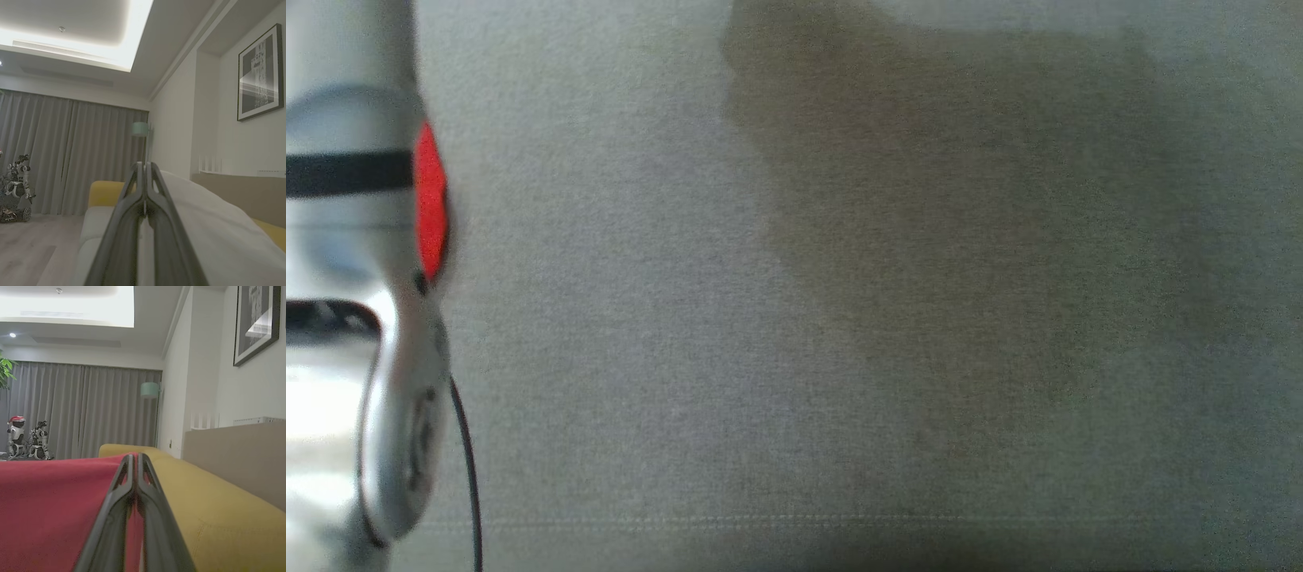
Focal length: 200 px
<question>The yellow back cushion at 217,500 is how far from the camera? A rough figure will do. Answer in a sentence.</question>
<answer>I'd estimate 0.5 m.</answer>
<question>At what distance from the camera does the spot at pixel 27,451 appear? A rough figure will do. Answer in a sentence.</question>
<answer>That's 3.2 m.</answer>
<question>How far does the camera sit from the spot at pixel 160,322? A rough figure will do. Tell me briefly.</question>
<answer>2.7 m from the camera.</answer>
<question>Range to the spot at pixel 138,387? A rough figure will do. Tell me briefly.</question>
<answer>3.7 m from the camera.</answer>
<question>How far from the yellow back cushion at 217,500 is the spot at pixel 138,331? A rough figure will do. Tell me briefly.</question>
<answer>3.0 m or so.</answer>
<question>What is the depth value of the spot at pixel 79,423? A rough figure will do. Answer in a sentence.</question>
<answer>It's about 3.6 m away.</answer>
<question>what depth is the spot at pixel 95,366 at
A rough figure will do. Tell me briefly.</question>
<answer>About 3.7 m from the camera.</answer>
<question>Estimate the depth separation of the spot at pixel 129,368 relative to the spot at pixel 138,331. A rough figure will do. Answer in a sentence.</question>
<answer>The spot at pixel 129,368 sits 0.7 m further back.</answer>
